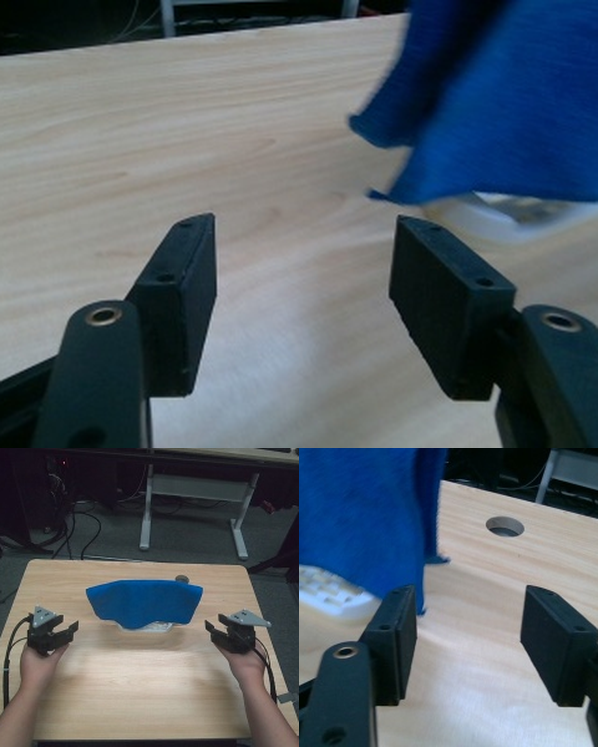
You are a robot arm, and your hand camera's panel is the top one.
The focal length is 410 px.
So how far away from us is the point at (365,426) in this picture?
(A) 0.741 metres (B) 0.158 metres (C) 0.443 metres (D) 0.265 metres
B
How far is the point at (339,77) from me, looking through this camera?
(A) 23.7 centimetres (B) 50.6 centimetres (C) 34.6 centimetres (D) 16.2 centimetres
C
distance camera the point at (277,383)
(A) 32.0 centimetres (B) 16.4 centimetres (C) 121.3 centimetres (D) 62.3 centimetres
B
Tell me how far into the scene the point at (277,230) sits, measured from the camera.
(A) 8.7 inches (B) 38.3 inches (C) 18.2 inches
A
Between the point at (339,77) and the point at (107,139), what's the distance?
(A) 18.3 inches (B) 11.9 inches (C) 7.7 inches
C
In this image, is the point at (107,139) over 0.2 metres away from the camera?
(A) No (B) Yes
B
